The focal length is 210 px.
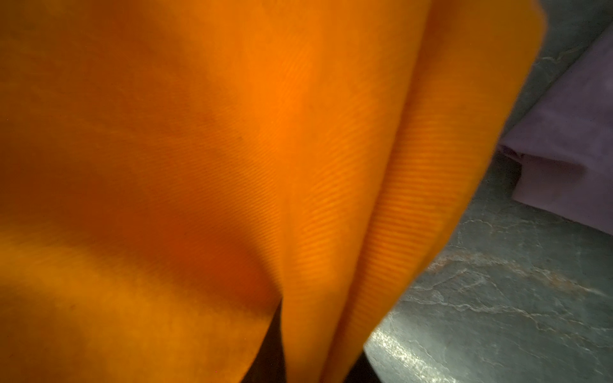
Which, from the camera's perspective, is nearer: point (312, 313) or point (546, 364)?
point (312, 313)

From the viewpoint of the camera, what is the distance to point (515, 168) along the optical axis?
175 mm

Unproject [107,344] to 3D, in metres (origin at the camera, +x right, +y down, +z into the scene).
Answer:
(-0.066, 0.048, 0.072)

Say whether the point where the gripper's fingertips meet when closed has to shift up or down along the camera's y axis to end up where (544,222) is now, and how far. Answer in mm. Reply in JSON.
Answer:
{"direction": "up", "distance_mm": 27}

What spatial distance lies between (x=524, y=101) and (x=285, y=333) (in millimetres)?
244

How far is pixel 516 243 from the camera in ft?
0.559

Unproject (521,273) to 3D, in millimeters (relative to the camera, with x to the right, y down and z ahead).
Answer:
(169, 61, 167)

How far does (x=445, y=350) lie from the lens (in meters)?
0.184

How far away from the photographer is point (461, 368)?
0.178 m

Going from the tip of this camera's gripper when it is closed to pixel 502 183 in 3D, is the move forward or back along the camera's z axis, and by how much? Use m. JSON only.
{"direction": "forward", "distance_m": 0.083}

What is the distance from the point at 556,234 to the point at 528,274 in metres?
0.034

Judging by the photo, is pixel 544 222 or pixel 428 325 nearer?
pixel 544 222

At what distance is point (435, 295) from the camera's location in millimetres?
191

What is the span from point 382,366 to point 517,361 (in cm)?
10.4

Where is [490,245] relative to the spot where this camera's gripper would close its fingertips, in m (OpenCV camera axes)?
(0.153, -0.007, 0.082)

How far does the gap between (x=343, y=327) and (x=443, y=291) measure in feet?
0.575

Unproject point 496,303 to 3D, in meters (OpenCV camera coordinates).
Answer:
(0.154, 0.086, 0.172)

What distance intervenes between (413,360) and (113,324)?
8.96 inches

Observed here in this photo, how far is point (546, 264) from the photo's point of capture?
162 millimetres

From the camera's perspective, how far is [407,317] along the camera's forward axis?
0.199m

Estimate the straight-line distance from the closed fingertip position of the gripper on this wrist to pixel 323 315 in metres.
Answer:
0.039

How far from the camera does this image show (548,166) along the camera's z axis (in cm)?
16.2

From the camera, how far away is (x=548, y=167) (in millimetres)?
162
